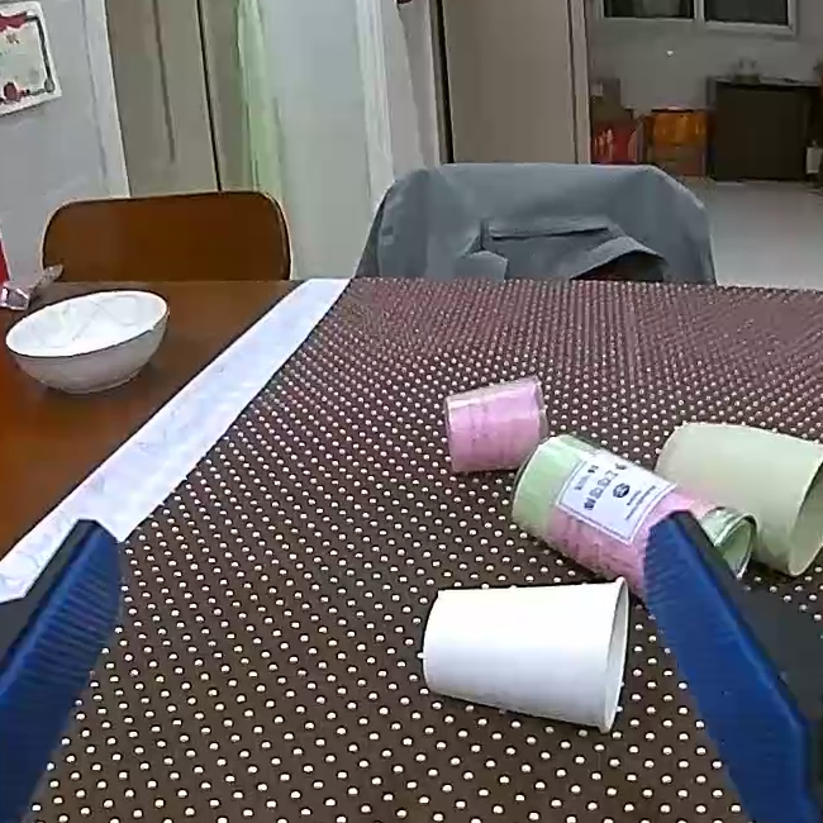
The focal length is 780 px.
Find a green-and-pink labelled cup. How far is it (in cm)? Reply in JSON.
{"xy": [608, 509], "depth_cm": 39.5}
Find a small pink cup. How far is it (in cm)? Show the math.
Position in the image: (496, 424)
Opposite edges: (446, 431), (543, 422)
Apparent size = √((543 - 446)² + (431 - 422)²) = 97 px
Actual size ≈ 6.6 cm
Depth = focal length · actual size / apparent size = 780 · 6.6 / 97 = 53.1 cm
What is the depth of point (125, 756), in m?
0.320
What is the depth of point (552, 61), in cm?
368.3
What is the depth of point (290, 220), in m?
2.612
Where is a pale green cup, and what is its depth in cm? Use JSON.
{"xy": [753, 494], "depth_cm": 39.0}
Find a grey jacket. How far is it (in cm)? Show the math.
Position in the image: (538, 228)
Opposite edges: (373, 221), (710, 224)
Apparent size = √((710 - 373)² + (224 - 221)²) = 337 px
Actual size ≈ 49.6 cm
Depth = focal length · actual size / apparent size = 780 · 49.6 / 337 = 114.8 cm
